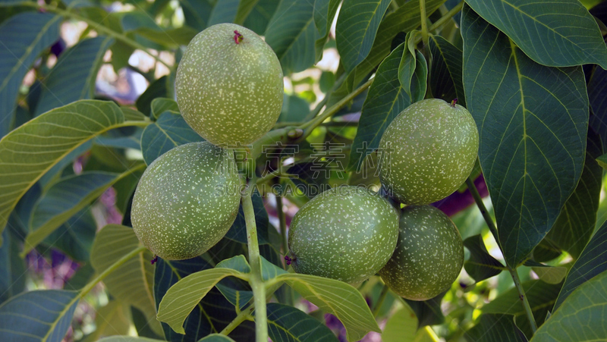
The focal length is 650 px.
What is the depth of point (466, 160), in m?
0.27
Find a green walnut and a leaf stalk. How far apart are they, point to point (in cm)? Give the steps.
Green walnut: at (230, 86), depth ≈ 25.4 cm
Leaf stalk: at (499, 244), depth ≈ 27.7 cm
Difference across the image ≈ 13.0 cm
Depth difference = 27.7 - 25.4 = 2.3 cm
Straight-line distance = √(difference across the image² + depth difference²) = √(13.0² + 2.3²) = 13.2 cm
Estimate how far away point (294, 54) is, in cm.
39.9
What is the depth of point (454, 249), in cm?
29.1
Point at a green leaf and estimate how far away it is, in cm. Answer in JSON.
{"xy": [523, 133], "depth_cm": 27.6}
